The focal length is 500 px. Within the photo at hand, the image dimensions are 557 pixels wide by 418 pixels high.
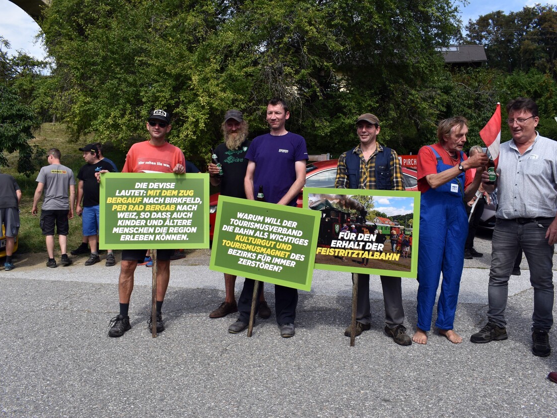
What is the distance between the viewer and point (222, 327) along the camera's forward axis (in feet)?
16.0

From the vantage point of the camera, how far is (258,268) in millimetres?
4582

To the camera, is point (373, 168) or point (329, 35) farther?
point (329, 35)

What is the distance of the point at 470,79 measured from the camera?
30041mm

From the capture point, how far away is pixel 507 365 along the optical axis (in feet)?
12.9

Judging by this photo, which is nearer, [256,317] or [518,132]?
[518,132]

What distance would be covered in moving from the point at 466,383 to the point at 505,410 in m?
0.41

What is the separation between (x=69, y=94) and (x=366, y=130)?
1316 centimetres

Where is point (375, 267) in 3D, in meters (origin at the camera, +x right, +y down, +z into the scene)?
(0.85, 0.51, 4.35)

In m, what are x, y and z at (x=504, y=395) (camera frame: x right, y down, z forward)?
(1.56, 1.29, 3.42)

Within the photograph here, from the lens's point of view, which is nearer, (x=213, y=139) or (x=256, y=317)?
(x=256, y=317)

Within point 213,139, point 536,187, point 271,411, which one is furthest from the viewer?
point 213,139

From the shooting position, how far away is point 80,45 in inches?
564

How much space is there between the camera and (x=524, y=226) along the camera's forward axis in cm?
422

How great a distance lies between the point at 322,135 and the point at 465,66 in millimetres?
35482

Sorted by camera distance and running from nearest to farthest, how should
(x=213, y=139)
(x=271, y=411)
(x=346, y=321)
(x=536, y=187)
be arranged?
(x=271, y=411) < (x=536, y=187) < (x=346, y=321) < (x=213, y=139)

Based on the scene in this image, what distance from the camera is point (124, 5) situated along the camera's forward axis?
16.1 meters

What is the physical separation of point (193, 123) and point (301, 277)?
894 centimetres

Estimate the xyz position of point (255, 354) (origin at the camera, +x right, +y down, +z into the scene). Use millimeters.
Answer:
(-194, 1224, 4207)

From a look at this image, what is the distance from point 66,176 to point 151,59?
5.77 metres

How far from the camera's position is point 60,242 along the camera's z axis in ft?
28.0

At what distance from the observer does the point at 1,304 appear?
587 cm

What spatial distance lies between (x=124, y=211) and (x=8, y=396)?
1.81 metres
